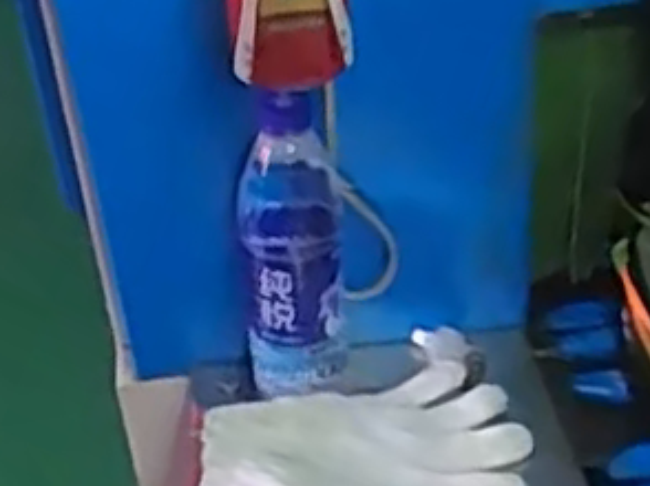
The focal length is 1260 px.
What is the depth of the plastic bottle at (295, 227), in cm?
80.0
